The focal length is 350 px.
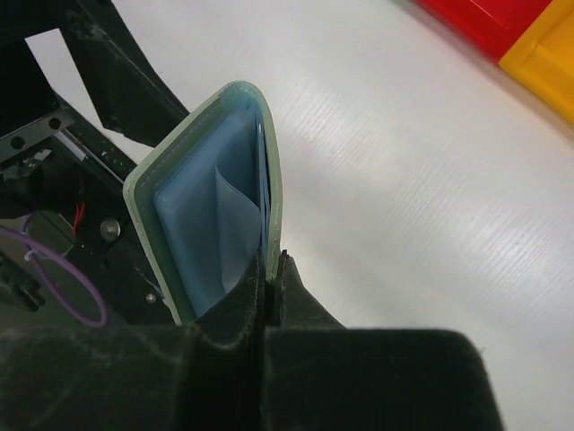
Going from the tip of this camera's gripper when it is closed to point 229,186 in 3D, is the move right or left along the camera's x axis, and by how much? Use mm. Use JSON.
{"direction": "left", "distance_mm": 18}

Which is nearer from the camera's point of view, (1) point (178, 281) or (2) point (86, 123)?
(1) point (178, 281)

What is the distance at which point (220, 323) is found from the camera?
80 millimetres

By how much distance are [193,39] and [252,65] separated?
0.288 feet

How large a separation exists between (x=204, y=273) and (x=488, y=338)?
29.3 cm

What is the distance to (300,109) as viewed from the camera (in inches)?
14.99

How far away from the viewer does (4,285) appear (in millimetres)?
101

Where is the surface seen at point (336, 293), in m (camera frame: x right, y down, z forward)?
(0.049, 0.078, 0.365)

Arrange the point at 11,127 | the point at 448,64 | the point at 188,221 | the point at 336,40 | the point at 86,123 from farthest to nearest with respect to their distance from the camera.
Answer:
1. the point at 86,123
2. the point at 336,40
3. the point at 448,64
4. the point at 11,127
5. the point at 188,221

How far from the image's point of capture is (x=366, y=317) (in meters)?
0.357

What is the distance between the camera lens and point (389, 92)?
14.00 inches

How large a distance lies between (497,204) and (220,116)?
0.951ft

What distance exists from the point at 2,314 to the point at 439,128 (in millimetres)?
611

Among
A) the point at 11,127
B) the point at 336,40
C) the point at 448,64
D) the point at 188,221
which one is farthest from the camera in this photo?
the point at 336,40

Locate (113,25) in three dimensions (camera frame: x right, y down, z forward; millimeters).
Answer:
(-76, -82, 150)

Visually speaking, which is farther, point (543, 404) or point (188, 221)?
point (543, 404)

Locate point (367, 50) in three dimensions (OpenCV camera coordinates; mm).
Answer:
(81, -173, 363)

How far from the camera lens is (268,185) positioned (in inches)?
5.56

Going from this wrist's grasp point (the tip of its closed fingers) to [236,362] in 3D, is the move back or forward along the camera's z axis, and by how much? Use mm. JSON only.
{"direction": "back", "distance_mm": 103}

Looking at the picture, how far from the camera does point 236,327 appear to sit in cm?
7.7

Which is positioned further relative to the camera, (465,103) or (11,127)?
(465,103)

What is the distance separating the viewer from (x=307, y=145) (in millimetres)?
378

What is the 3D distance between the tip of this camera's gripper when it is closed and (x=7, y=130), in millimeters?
143

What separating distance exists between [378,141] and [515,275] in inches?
7.04

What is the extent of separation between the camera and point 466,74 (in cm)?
33.6

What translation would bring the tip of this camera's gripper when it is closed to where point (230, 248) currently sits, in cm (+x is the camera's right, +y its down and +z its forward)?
(-2.0, -0.6, 0.6)

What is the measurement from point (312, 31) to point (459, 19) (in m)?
0.147
